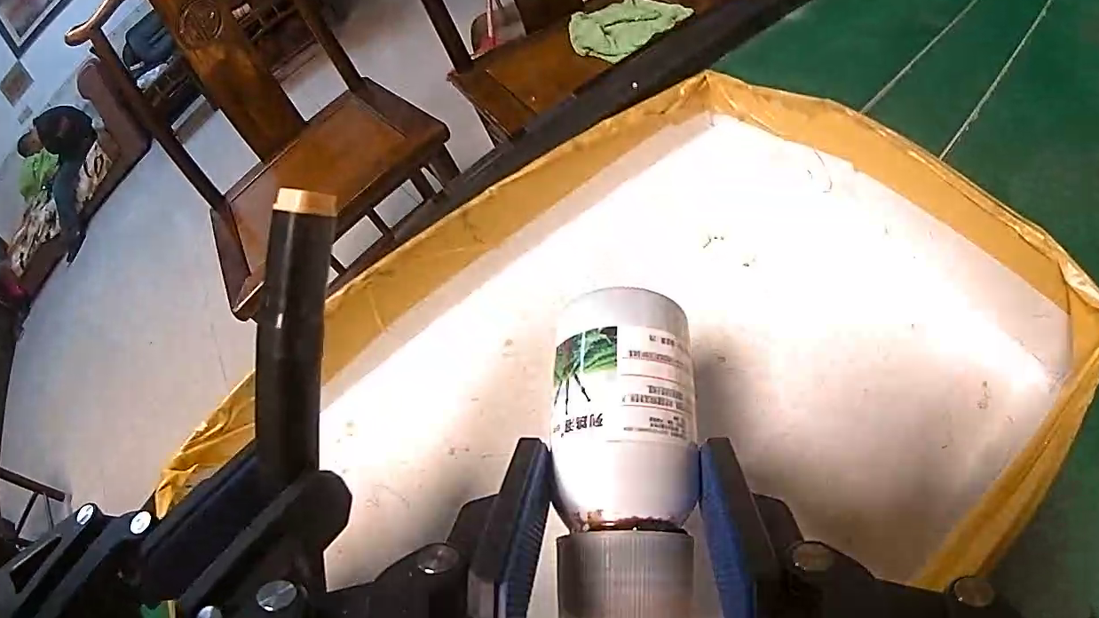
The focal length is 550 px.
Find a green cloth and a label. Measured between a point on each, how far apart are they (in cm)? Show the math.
Green cloth: at (629, 23), depth ≈ 78.7 cm
Label: at (620, 380), depth ≈ 11.9 cm
Gap across the image ≈ 47.4 cm
Depth gap = 78.7 - 11.9 = 66.8 cm
Distance = √(gap across the image² + depth gap²) = √(47.4² + 66.8²) = 81.9 cm
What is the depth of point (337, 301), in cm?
17.9
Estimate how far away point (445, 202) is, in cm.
23.8
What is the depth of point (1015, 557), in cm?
12.0
